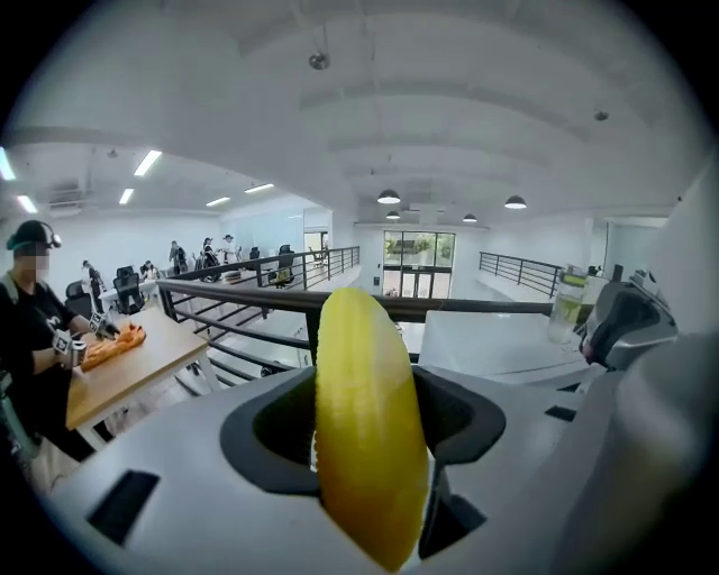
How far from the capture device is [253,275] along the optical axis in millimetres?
2218

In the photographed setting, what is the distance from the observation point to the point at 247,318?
2.08 metres

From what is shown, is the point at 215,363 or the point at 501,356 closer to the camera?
the point at 501,356

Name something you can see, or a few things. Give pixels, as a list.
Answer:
- cob [365,449]

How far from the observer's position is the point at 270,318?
2516 millimetres

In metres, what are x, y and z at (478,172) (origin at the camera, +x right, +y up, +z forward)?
(3.219, 3.124, 3.551)

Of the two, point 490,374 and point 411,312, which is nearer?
point 490,374

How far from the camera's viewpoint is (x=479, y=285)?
22.403 ft

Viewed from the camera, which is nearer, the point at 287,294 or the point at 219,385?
the point at 287,294

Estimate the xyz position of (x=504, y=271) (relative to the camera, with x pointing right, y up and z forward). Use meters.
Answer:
(5.090, 0.553, 4.887)

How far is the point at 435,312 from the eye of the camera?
47.0 centimetres

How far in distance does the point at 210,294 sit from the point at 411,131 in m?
4.13

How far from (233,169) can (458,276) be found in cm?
817.0

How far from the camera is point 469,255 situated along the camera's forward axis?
21.987ft

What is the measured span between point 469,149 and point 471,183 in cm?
159.6

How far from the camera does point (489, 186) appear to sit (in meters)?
4.07

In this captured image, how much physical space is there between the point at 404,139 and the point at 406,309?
13.313 ft

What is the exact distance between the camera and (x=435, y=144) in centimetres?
289.5
